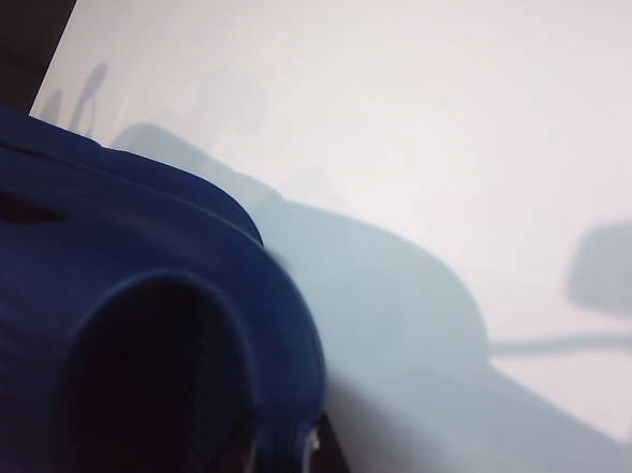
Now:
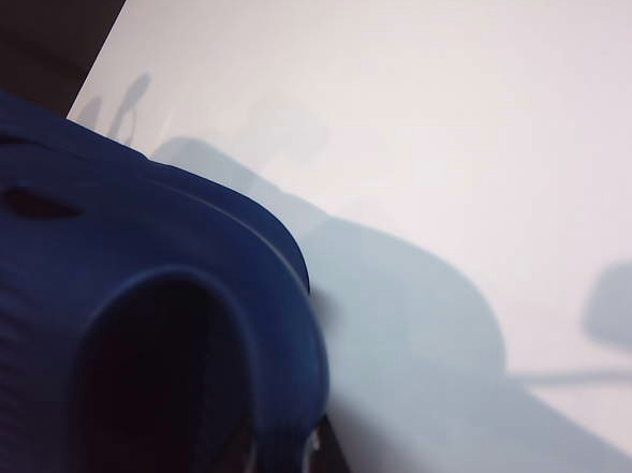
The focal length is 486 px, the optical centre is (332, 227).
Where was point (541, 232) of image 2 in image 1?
[459, 185]
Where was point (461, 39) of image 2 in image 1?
[390, 5]
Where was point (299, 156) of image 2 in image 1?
[246, 132]
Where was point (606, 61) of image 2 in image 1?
[517, 17]
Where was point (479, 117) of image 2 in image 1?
[406, 80]
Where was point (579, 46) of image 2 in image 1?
[494, 4]
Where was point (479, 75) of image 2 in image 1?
[406, 40]
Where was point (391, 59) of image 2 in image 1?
[327, 30]
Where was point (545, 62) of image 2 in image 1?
[464, 22]
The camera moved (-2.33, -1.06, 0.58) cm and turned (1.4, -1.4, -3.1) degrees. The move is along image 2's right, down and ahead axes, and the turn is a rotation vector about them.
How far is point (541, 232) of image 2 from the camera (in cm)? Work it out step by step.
In image 1: (459, 185)
Lens distortion: small
With the camera's turn undone = (459, 185) rotated by (-1.4, 1.4, 3.1) degrees = (473, 204)
Parallax in x = 473 − 541 = -68 px
Pixels from centre = 473 − 332 = 141 px
Depth = (focal length × move right − pixels from centre × move ahead) ÷ parallax = (486 × (-2.33) − 141 × 0.58) ÷ (-68) = (-1132.38 − 81.78) ÷ (-68) = -1214.16 ÷ (-68) = 17.9 cm
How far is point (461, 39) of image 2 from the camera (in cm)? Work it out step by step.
In image 1: (390, 5)
Lens distortion: small
With the camera's turn undone = (390, 5) rotated by (-1.4, 1.4, 3.1) degrees = (413, 22)
Parallax in x = 413 − 461 = -48 px
Pixels from centre = 413 − 332 = 81 px
Depth = (focal length × move right − pixels from centre × move ahead) ÷ parallax = (486 × (-2.33) − 81 × 0.58) ÷ (-48) = (-1132.38 − 46.98) ÷ (-48) = -1179.36 ÷ (-48) = 24.6 cm
